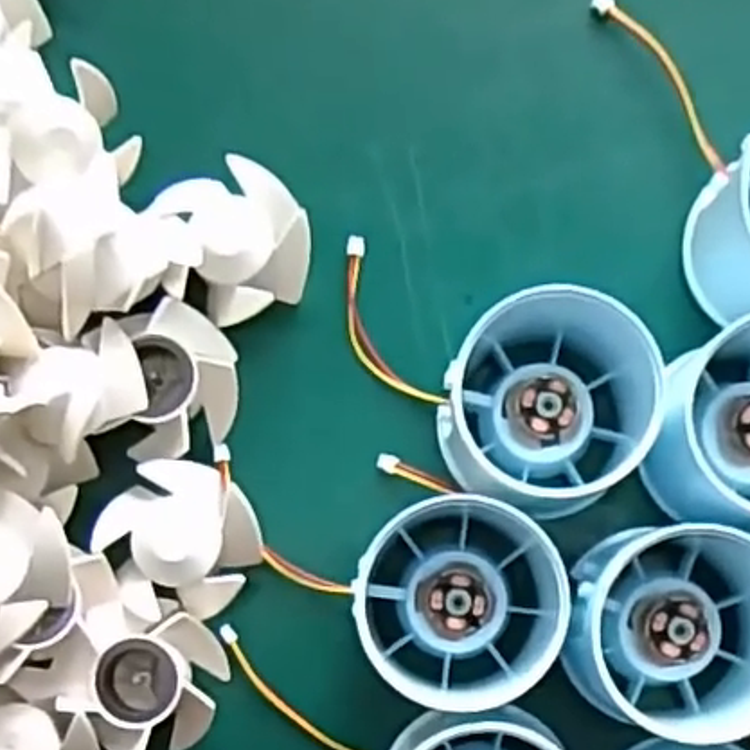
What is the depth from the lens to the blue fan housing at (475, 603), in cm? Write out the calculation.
Edges: (351, 603), (571, 603)
Real size across the line of sight ≈ 5.7 cm
Size in pixels = 571 - 351 = 220 px
Focal length ≈ 1080 px
Distance = focal length * real size / size in pixels = 1080 * 5.7 / 220 = 28.0 cm
